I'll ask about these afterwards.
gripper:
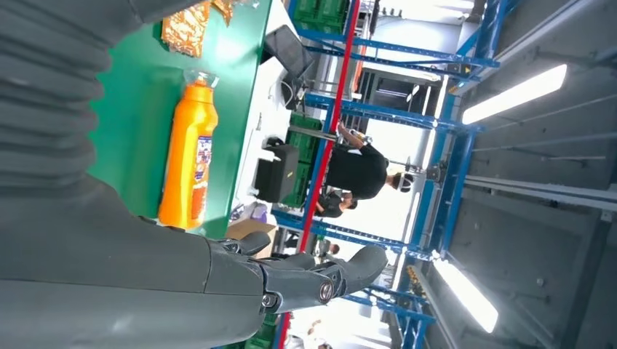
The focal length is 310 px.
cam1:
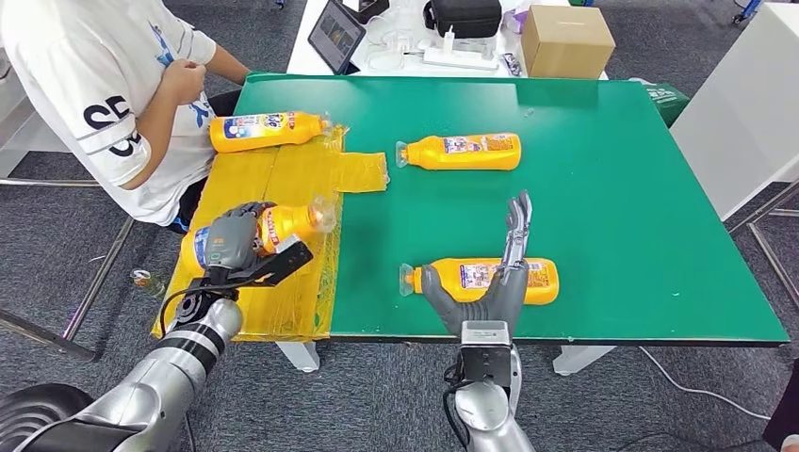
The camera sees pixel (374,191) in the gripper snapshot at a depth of 2.54 m.
